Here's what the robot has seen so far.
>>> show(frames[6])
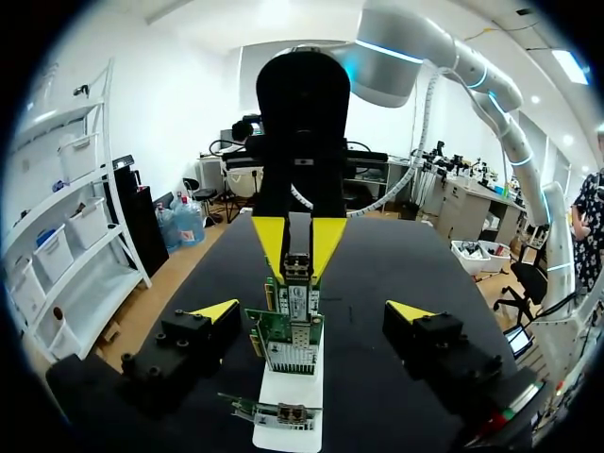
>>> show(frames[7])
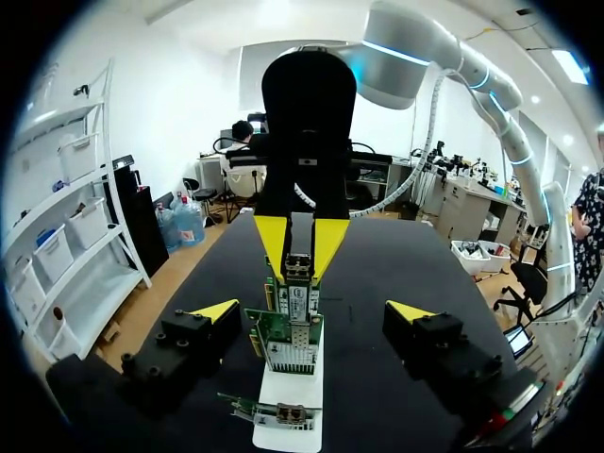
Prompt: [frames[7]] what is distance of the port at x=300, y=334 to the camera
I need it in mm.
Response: 153 mm or so.

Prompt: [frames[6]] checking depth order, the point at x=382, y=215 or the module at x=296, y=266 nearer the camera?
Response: The nearer one is the module at x=296, y=266.

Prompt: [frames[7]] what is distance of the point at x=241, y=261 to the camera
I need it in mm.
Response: 436 mm from the camera.

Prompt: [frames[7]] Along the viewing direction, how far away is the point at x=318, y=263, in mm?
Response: About 135 mm.

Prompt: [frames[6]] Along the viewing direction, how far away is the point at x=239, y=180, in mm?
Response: Roughly 1965 mm from the viewpoint.

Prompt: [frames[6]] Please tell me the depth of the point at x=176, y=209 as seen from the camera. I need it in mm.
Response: Approximately 1624 mm.

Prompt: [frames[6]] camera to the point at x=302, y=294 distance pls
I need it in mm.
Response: It's 136 mm away.

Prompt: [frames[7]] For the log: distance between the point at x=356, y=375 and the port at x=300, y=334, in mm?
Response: That's roughly 149 mm.

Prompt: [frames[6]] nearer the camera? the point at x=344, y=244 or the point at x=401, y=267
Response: The point at x=401, y=267.

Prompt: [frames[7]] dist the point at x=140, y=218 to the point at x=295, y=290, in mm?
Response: 1715 mm

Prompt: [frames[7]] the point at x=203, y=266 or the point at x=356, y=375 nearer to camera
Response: The point at x=356, y=375 is in front.

